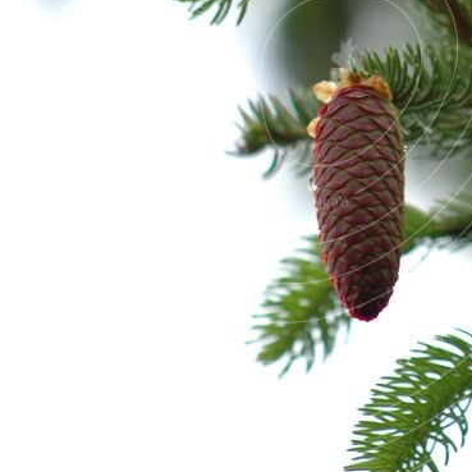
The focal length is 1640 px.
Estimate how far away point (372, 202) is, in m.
0.457
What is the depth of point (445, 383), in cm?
50.3
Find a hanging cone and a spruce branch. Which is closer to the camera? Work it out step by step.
Hanging cone: at (360, 189), depth ≈ 45.8 cm
Spruce branch: at (317, 303), depth ≈ 58.5 cm
Comparison: 45.8 < 58.5
Closer to the camera: hanging cone
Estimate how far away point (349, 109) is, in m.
0.482
